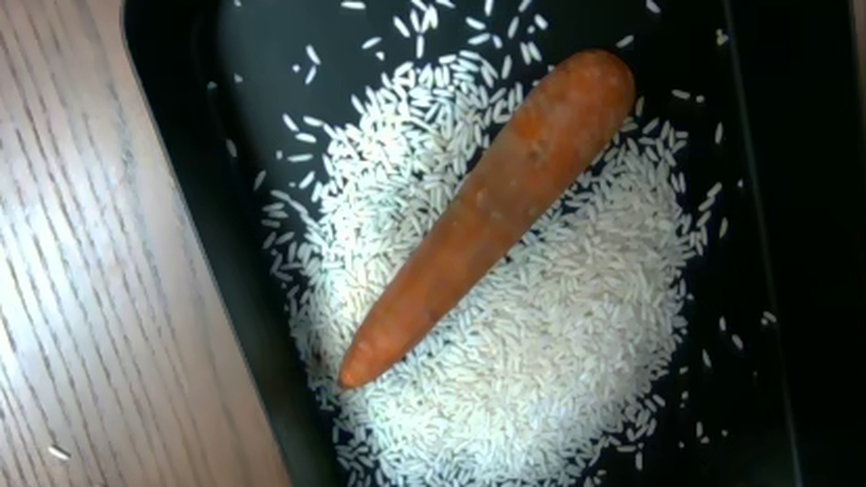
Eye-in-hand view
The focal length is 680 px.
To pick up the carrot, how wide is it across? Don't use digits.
Twenty-three millimetres

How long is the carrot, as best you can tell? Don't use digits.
One hundred thirty millimetres

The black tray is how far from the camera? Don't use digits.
One hundred ninety-four millimetres

